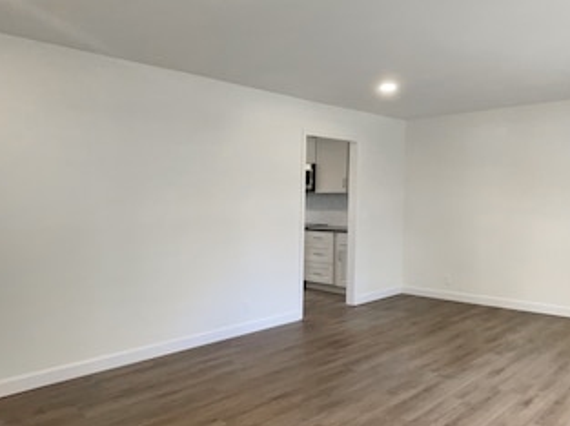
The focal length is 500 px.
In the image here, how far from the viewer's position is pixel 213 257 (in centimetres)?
485

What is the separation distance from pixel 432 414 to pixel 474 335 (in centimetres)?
210

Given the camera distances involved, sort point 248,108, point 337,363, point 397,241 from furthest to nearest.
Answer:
point 397,241 > point 248,108 > point 337,363

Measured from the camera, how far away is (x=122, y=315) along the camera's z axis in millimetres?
4160

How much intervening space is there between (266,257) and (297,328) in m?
0.85

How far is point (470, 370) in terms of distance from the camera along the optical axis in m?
3.95

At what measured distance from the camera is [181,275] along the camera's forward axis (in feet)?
15.0

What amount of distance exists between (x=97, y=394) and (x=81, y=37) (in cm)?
254

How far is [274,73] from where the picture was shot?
4.62 m

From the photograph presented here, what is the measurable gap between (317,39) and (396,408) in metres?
2.63

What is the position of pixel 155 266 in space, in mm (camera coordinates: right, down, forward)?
(-1138, 490, 4391)

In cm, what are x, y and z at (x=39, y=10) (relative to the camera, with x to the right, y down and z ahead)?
(-148, -121, 312)

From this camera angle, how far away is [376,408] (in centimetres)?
322

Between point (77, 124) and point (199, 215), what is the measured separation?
1.33 metres

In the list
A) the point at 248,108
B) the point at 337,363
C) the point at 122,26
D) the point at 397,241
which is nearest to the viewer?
the point at 122,26

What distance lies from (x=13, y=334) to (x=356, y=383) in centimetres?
253

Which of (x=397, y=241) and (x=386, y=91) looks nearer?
(x=386, y=91)

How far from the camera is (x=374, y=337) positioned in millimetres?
4949

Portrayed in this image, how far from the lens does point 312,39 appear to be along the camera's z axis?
143 inches

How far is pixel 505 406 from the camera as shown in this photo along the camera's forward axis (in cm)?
323

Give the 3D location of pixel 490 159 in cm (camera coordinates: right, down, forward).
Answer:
(270, -68, 646)

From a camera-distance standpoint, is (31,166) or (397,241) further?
(397,241)

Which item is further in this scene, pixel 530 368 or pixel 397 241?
pixel 397 241
